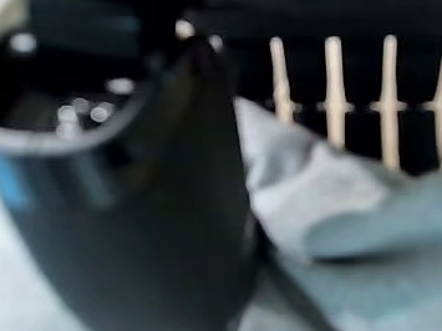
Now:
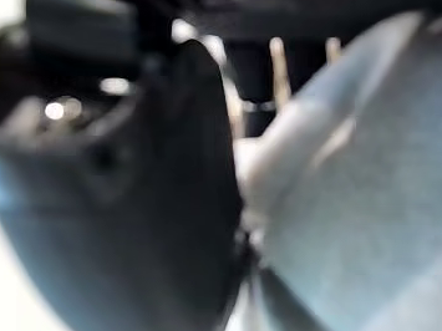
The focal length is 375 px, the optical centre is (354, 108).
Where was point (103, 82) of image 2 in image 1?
moved
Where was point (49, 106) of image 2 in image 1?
moved
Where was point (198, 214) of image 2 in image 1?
on the gripper
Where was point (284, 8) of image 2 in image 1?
on the gripper
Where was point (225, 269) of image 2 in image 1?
on the gripper
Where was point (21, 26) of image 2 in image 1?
on the gripper
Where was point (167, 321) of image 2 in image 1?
on the gripper
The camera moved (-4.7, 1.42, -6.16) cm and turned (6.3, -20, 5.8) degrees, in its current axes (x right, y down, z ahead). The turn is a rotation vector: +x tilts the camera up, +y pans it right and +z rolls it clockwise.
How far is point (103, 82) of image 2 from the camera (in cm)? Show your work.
In image 1: it moved, so can't triangulate
Depth by eye: about 5.6 cm
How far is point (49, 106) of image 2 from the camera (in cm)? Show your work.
In image 1: it moved, so can't triangulate
Depth by eye: about 5.3 cm
